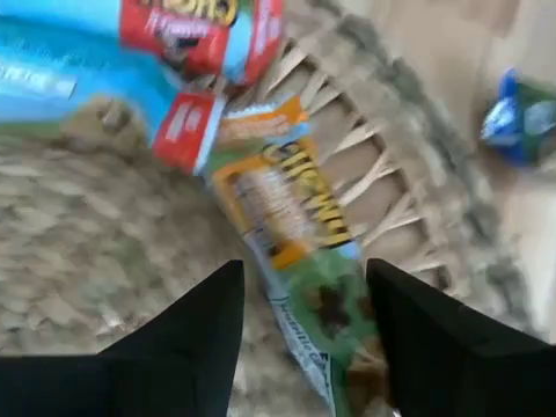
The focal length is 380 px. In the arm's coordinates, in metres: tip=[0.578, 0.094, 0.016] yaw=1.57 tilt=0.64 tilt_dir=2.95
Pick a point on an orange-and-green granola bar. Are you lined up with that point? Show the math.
Orange-and-green granola bar: pixel (291, 232)
Spot straight below the gripper: (307, 272)
Error right in the picture ≈ -0.007 m
Error up in the picture ≈ 0.009 m
Picture right, in the arm's axes = (cos(yaw), sin(yaw)) = (cos(1.57), sin(1.57)) = (0.001, 1.000)
Picture up, in the arm's axes = (-sin(yaw), cos(yaw)) = (-1.000, 0.001)
Move = error right · picture right + error up · picture up = -0.007 · (0.001, 1.000) + 0.009 · (-1.000, 0.001) = (-0.009, -0.007) m
New position = tip + move = (0.578, 0.094) + (-0.009, -0.007) = (0.569, 0.087) m
Length of the move = √((-0.009)² + (-0.007)²) = 0.011 m
Lined up (within 0.02 m)? 0.011 < 0.02, so yes
